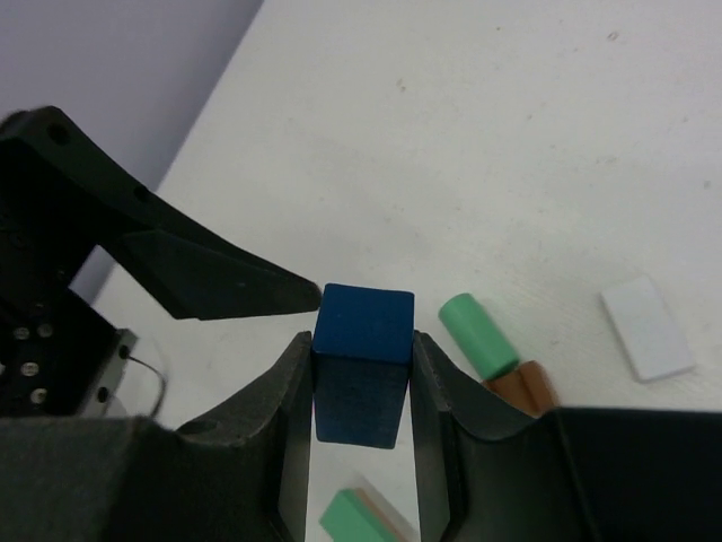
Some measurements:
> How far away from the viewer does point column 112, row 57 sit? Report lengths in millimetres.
548
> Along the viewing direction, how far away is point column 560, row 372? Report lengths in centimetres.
29.3
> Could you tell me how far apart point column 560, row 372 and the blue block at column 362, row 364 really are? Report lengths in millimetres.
201
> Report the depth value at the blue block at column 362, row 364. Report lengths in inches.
5.6
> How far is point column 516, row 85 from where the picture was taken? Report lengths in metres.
0.376
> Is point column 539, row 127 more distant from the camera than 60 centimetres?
no
